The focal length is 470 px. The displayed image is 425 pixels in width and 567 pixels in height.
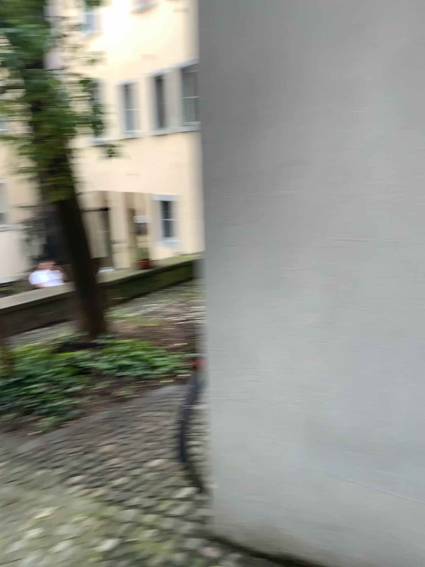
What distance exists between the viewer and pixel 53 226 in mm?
4727

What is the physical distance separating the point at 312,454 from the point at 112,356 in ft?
10.3

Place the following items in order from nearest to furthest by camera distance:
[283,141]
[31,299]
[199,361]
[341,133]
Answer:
[341,133] < [283,141] < [199,361] < [31,299]

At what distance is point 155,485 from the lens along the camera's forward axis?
2512 millimetres

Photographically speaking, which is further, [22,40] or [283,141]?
[22,40]

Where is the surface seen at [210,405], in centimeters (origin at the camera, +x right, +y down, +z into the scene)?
(-1, 50, 186)

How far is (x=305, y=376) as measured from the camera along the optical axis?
5.36 ft

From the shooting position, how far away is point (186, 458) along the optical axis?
2010mm

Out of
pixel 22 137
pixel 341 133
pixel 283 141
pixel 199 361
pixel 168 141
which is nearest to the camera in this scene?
pixel 341 133

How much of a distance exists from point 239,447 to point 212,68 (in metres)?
1.38

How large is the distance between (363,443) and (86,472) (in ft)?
5.80

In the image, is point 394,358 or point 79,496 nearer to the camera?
point 394,358

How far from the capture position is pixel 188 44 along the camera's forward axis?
157 centimetres

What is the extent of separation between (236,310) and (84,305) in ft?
11.5

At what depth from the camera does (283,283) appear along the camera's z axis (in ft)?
5.24

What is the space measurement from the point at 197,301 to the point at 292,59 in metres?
0.88

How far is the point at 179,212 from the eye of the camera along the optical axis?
67.8 inches

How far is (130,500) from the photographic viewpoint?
7.86ft

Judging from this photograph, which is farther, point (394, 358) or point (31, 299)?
point (31, 299)

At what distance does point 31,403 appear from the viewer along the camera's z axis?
369 centimetres

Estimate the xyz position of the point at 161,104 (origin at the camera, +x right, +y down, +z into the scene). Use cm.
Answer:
(-18, -61, 167)

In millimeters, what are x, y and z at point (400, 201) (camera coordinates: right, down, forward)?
(541, -217, 1353)

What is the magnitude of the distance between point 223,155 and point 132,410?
2.50 metres
